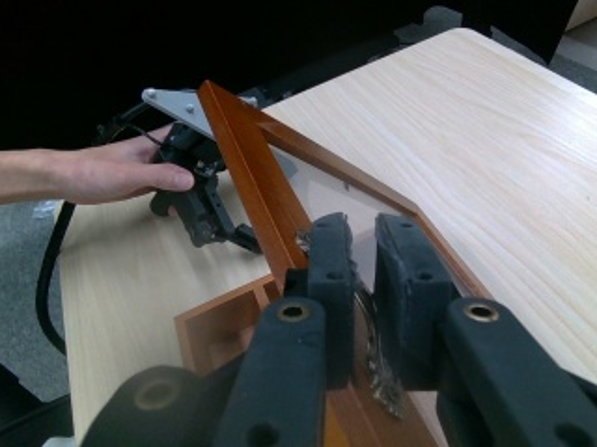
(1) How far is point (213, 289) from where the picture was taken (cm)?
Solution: It's about 37.4cm away.
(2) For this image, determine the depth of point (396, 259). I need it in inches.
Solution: Around 3.3in.
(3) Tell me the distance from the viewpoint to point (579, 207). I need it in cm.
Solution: It's roughly 35.0cm from the lens.
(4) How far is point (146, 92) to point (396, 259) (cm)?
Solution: About 26.7cm, straight-line.
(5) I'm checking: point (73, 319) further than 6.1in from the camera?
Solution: Yes
